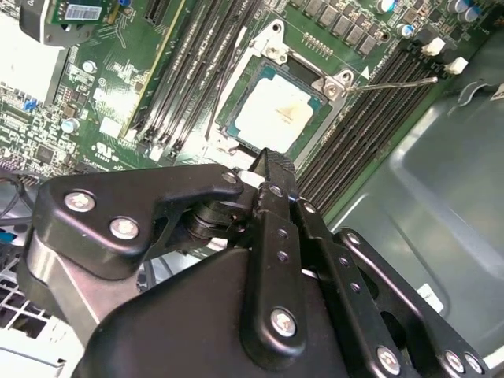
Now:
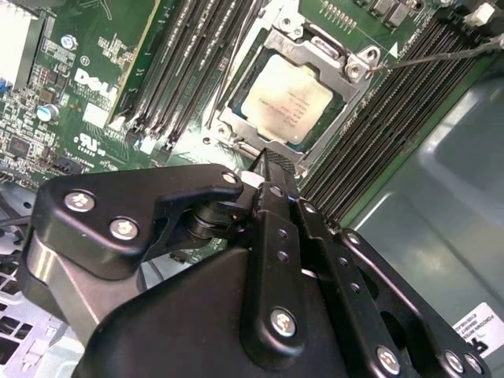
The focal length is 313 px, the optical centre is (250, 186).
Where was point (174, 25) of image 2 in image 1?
[178, 53]
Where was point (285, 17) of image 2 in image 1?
[272, 47]
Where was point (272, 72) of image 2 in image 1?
[262, 92]
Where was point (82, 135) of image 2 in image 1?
[98, 143]
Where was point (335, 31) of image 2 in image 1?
[314, 58]
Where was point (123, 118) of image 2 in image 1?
[135, 131]
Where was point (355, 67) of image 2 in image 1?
[332, 87]
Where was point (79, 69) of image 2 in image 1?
[97, 89]
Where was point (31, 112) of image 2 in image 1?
[56, 124]
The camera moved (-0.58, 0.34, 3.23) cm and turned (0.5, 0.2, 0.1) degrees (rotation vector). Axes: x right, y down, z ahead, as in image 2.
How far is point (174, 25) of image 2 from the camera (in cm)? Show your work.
In image 1: (178, 53)
Lens distortion: small
Corrected for the turn = (178, 53) rotated by (-0.5, -0.2, -0.1) degrees = (177, 56)
Shift in y = 56 − 25 = 31 px
Pixels from centre = 56 − 186 = -130 px
Depth = (focal length × move down − pixels from centre × move ahead) / shift = (313 × 0.34 − (-130) × 3.23) / 31 = (106.42 − (-419.9)) / 31 = 526.32 / 31 = 17.0 cm
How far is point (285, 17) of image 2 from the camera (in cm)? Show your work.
In image 1: (272, 47)
Lens distortion: small
Corrected for the turn = (272, 47) rotated by (-0.5, -0.2, -0.1) degrees = (271, 50)
Shift in y = 50 − 17 = 33 px
Pixels from centre = 50 − 186 = -136 px
Depth = (focal length × move down − pixels from centre × move ahead) / shift = (313 × 0.34 − (-136) × 3.23) / 33 = (106.42 − (-439.28)) / 33 = 545.7 / 33 = 16.5 cm
